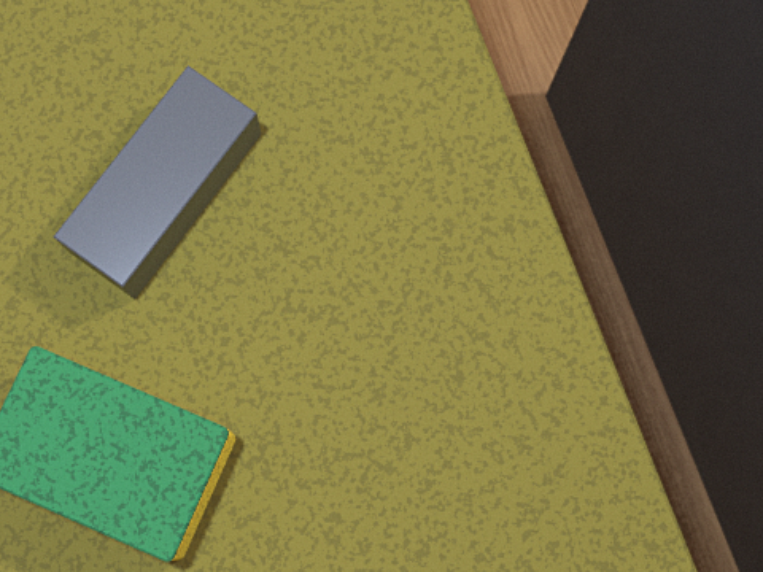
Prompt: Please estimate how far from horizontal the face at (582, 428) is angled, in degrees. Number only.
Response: 0

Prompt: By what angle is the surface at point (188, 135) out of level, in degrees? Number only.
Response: 0

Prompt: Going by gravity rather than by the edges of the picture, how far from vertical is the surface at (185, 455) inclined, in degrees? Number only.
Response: 90

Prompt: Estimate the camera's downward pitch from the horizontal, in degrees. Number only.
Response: 79

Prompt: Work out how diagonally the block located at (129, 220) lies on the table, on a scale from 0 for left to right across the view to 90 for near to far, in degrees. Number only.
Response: 55

